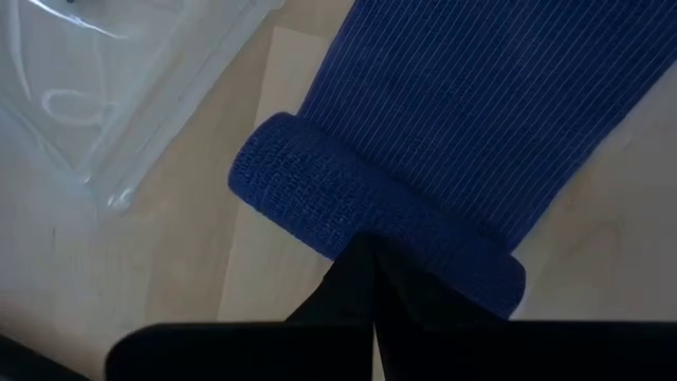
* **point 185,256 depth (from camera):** 16.7 centimetres
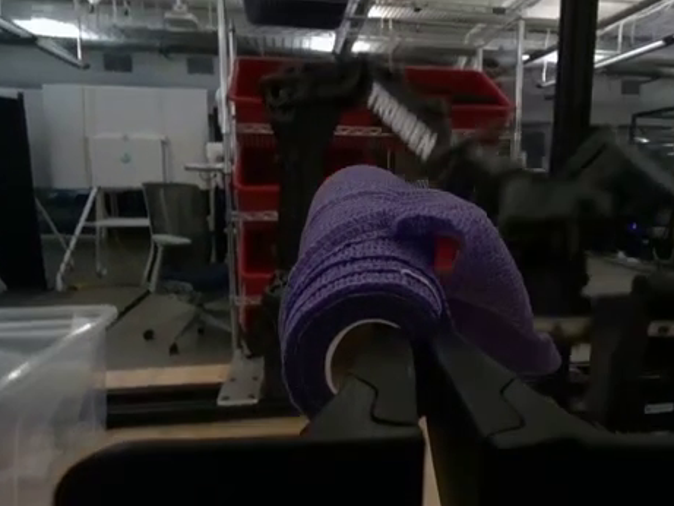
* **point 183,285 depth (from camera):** 298.7 centimetres
